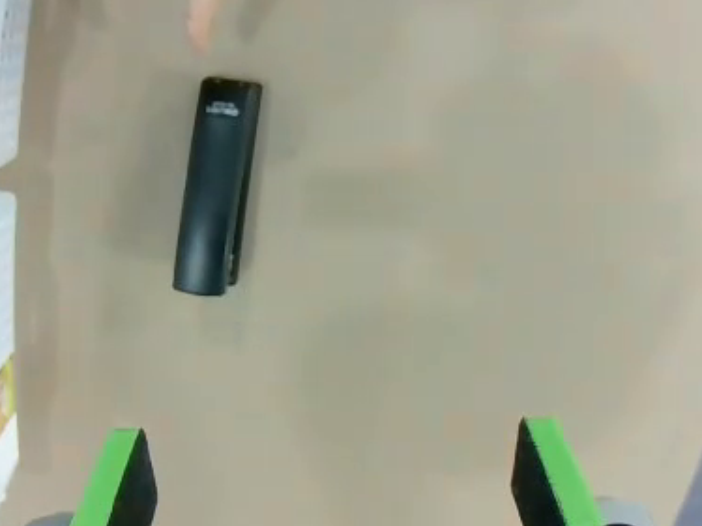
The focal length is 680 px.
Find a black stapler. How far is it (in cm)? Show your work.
Position in the image: (214, 195)
Opposite edges: (203, 293), (230, 82)
Size in the image = sqrt((230 - 203)**2 + (293 - 82)**2) = 213 px
Physical size ~ 11.0 cm
Depth = focal length * physical size / size in the image = 680 * 11.0 / 213 = 35.1 cm
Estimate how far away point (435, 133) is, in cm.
38.3
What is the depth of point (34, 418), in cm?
42.1
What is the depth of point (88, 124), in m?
0.377
